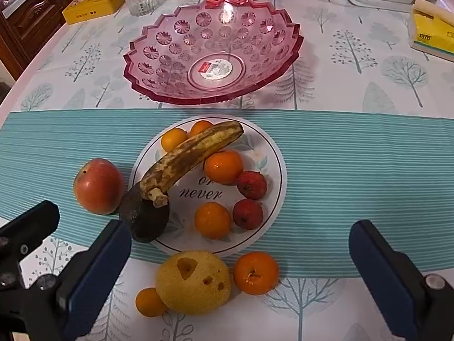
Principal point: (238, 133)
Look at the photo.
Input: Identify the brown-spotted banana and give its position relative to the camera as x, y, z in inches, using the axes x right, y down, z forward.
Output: (-2.0, 0.4, 12.4)
